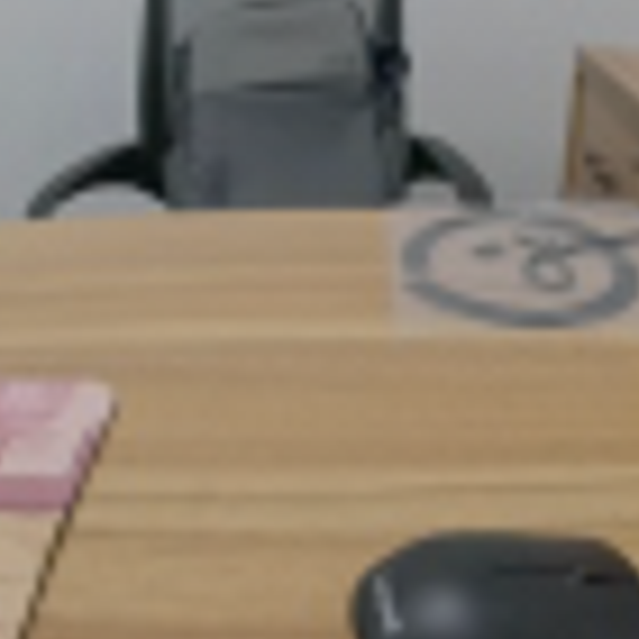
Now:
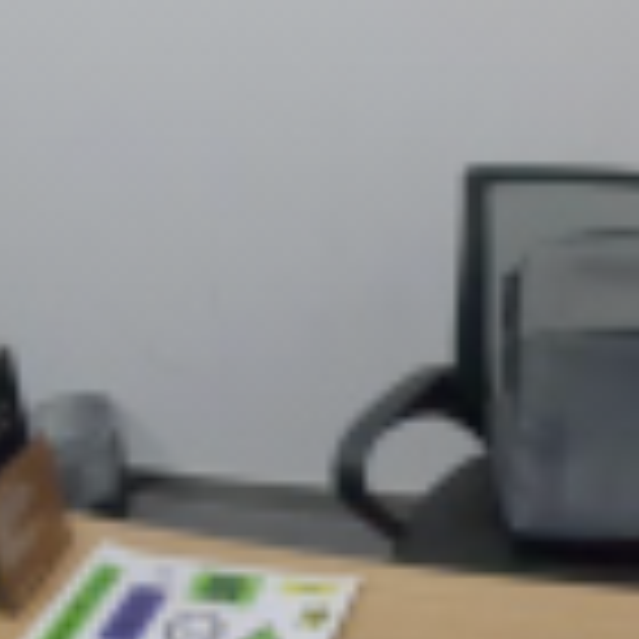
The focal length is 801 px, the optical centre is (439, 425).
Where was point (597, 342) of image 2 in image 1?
[258, 93]
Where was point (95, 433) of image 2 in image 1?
out of view
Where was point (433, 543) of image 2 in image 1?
hidden
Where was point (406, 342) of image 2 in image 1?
[120, 147]
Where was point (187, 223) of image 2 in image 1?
out of view
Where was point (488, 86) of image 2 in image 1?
out of view
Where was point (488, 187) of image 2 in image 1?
out of view
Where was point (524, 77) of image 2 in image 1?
out of view
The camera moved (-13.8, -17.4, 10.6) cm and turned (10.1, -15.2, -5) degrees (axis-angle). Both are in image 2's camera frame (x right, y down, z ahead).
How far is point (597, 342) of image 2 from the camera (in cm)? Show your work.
Match in image 1: (258, 93)
Lens distortion: too large to triangulate
Depth by eye ≈ 102.5 cm
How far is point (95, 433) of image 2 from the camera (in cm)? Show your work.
Match in image 1: out of view, so can't triangulate
Depth by eye ≈ 187.9 cm
